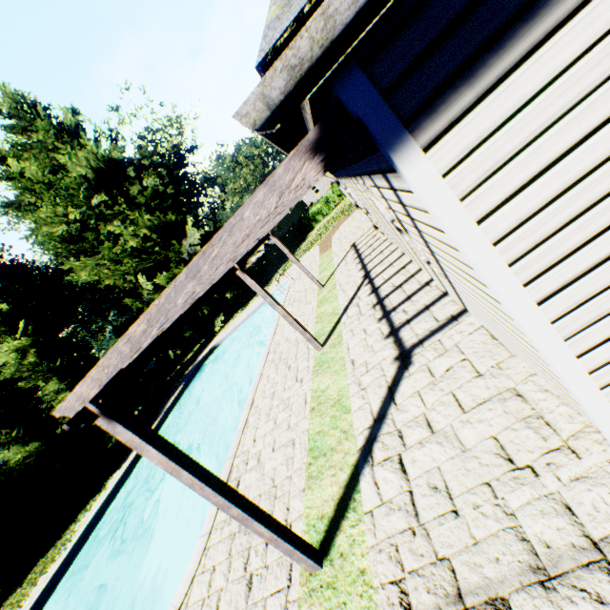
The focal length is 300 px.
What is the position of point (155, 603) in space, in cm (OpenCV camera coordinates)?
(-491, 984, 1005)

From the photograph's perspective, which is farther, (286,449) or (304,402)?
(304,402)

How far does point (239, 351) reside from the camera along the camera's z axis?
2433 cm

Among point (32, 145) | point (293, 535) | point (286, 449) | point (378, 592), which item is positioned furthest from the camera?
point (32, 145)

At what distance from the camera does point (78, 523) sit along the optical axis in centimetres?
1354

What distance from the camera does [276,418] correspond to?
684 centimetres

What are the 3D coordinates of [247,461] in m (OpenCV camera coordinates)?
(-1.21, 3.29, 6.41)

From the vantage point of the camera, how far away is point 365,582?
296cm

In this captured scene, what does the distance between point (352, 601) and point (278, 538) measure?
0.88 meters

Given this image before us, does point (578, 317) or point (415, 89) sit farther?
point (578, 317)

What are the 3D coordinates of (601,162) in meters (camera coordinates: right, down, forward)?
(1.53, -0.73, 1.57)

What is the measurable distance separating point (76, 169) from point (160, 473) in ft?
73.2

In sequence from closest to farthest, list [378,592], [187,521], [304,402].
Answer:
[378,592] → [304,402] → [187,521]

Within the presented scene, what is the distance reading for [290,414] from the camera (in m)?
6.55

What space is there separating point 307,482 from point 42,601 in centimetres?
1260

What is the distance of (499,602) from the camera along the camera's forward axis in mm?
2186

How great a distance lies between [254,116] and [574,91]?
154 centimetres

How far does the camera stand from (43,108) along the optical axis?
24.1 metres

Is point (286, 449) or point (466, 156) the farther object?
point (286, 449)

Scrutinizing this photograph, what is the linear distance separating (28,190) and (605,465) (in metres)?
34.5

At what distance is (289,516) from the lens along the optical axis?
4.35 metres

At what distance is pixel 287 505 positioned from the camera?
14.9ft

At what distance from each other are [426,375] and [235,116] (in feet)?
13.7
